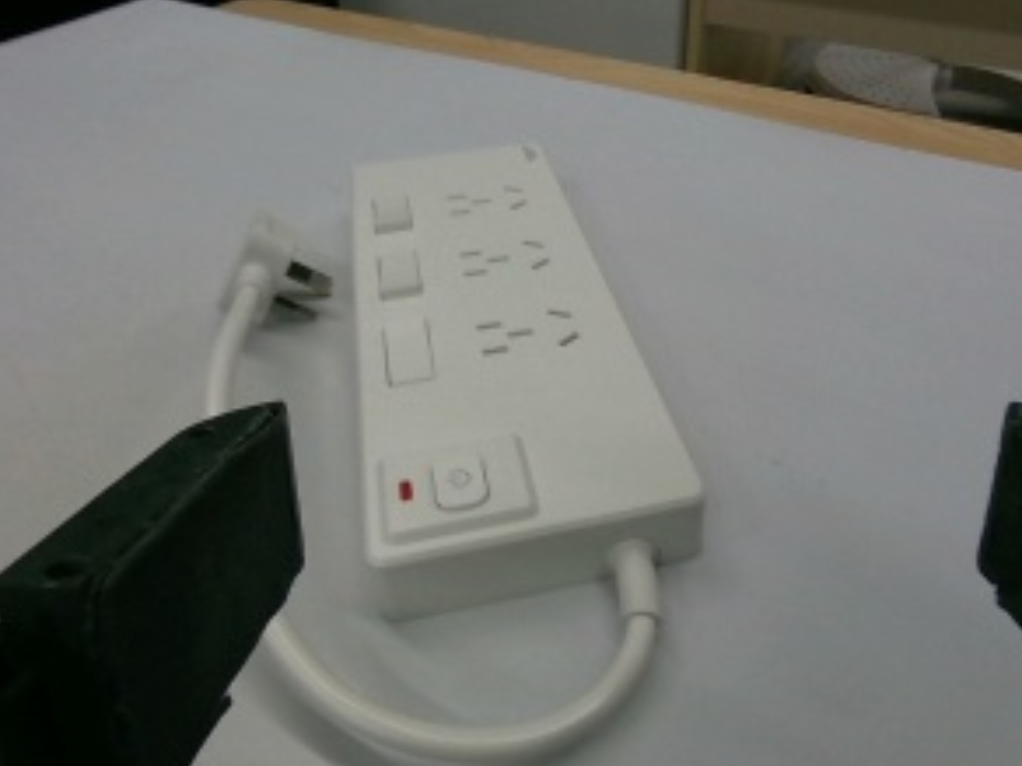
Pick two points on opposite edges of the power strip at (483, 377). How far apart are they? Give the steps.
Actual span: about 8.2 cm
Opposite edges: (362, 395), (639, 355)
Span in the image = sqrt((639 - 362)^2 + (395 - 355)^2) = 280 px
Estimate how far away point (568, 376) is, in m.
0.224
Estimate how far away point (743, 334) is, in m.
0.277
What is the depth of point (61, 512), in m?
0.222
